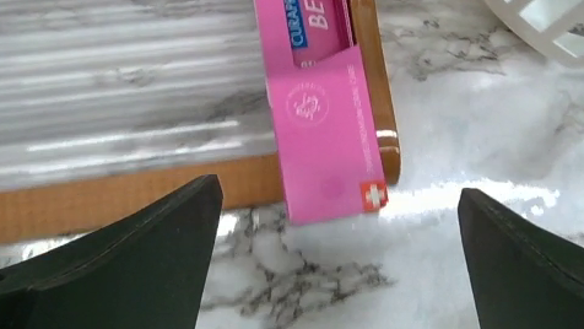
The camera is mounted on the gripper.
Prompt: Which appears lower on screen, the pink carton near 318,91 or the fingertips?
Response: The fingertips are lower in the photo.

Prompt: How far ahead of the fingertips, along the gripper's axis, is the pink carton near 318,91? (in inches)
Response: The forward distance from the fingertips along the tool axis to the pink carton near 318,91 is 1.8in.

